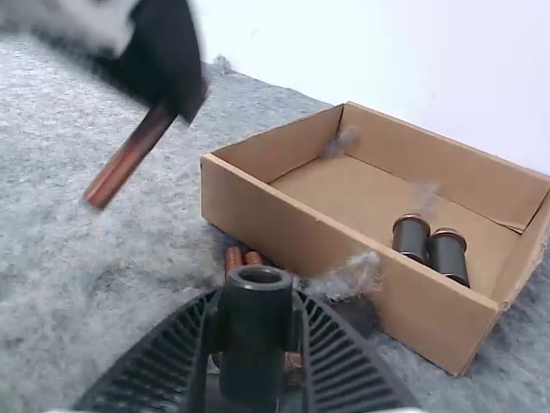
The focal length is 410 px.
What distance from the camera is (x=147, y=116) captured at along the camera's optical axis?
146 mm

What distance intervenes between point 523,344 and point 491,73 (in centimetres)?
26.6

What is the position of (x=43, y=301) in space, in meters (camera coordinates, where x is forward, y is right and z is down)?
(0.179, -0.099, 0.040)

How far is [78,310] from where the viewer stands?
177mm

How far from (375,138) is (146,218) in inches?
7.09

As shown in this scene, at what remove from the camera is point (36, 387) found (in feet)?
0.476

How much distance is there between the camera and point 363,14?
1.333 ft

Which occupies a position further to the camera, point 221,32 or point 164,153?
point 221,32

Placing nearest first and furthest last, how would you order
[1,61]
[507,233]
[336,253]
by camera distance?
1. [336,253]
2. [507,233]
3. [1,61]

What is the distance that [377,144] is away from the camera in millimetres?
319

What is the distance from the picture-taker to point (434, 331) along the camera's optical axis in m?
0.169

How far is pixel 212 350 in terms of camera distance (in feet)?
0.371

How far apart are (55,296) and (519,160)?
0.384 meters

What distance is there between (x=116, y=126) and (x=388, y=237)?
230 millimetres

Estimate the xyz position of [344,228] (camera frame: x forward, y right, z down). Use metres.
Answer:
(0.182, 0.031, 0.010)

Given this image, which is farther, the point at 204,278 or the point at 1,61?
the point at 1,61

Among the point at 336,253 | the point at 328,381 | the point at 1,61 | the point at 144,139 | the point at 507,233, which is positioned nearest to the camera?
the point at 328,381

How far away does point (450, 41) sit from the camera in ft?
1.227

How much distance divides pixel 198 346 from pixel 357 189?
0.219 meters

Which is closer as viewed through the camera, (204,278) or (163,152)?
(204,278)

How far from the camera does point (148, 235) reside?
0.739ft

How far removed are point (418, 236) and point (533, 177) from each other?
96 millimetres

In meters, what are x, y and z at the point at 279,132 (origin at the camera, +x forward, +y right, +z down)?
(0.278, 0.003, -0.049)
